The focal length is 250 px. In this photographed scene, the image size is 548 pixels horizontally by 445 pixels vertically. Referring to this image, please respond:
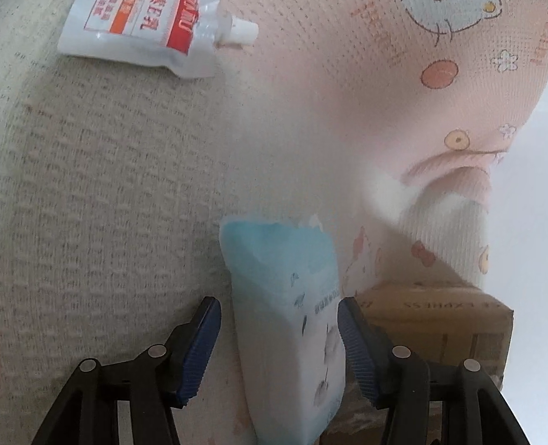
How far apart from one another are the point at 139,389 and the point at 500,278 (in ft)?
2.319

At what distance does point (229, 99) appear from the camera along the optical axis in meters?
0.140

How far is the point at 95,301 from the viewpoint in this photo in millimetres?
75

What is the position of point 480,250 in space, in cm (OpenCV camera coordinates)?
(42.6, 5.2, 39.6)

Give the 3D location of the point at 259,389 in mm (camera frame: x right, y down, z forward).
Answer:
(-9, 98, 125)

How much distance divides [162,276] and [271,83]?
0.520 ft

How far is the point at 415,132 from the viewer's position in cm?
38.7

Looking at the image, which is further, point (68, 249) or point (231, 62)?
point (231, 62)

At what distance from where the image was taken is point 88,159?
7.5 centimetres

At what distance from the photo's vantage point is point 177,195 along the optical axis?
11.2cm

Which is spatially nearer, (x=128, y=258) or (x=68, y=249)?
(x=68, y=249)

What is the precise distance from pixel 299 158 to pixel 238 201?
85mm

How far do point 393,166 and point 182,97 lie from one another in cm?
46.4

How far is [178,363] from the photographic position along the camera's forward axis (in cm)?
7.0

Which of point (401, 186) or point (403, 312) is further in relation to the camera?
point (401, 186)

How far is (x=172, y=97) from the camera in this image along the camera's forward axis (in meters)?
0.107

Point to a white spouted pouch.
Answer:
[144, 21]

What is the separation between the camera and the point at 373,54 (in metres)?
0.217
